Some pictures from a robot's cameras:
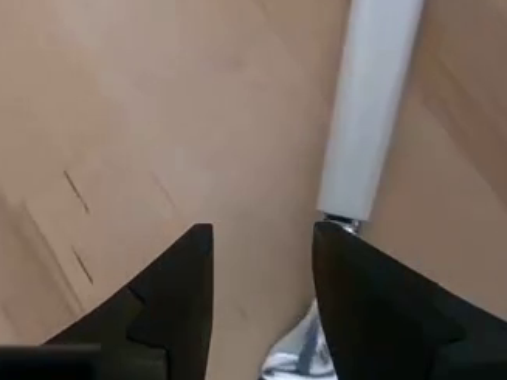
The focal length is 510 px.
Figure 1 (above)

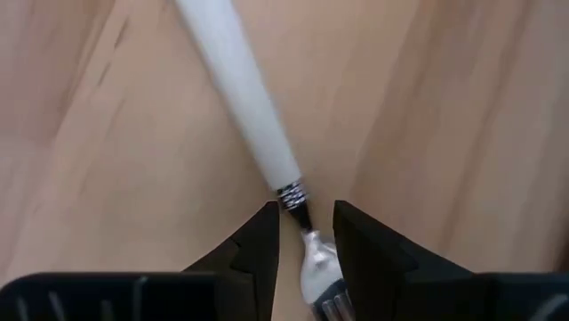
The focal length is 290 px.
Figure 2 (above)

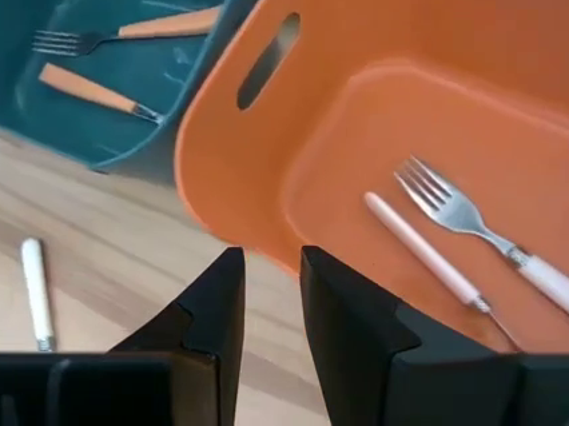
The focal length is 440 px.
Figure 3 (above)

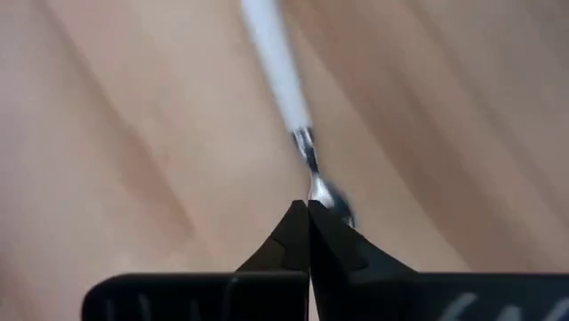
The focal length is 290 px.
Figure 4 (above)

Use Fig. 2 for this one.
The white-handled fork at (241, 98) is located 0.049 m from the end effector's fingertips.
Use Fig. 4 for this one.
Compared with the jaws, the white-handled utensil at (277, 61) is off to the left.
